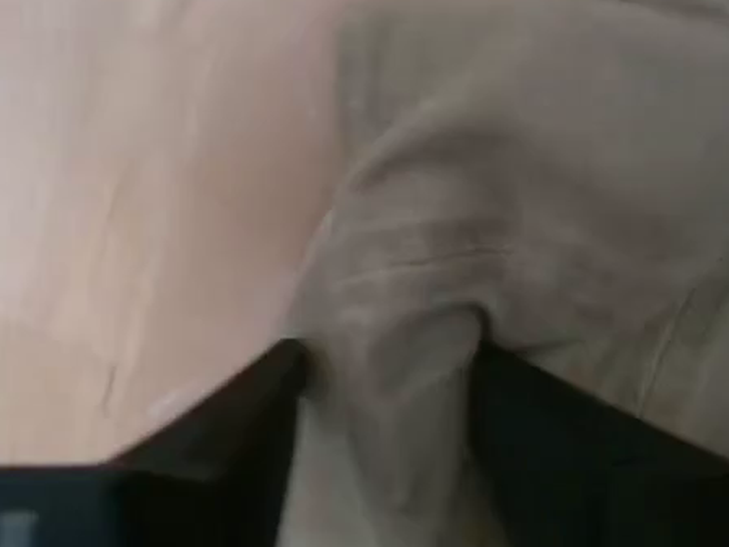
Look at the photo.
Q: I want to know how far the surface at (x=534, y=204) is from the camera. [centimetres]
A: It's about 9.4 centimetres away.
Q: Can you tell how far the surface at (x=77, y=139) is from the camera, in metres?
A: About 0.104 metres.
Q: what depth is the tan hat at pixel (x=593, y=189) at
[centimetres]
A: Roughly 9.0 centimetres.
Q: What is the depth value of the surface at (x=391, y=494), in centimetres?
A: Depth: 10.5 centimetres.
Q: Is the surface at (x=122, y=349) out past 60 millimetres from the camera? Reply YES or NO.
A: YES
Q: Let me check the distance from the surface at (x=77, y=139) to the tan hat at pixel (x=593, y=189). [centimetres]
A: Estimated: 9.9 centimetres.
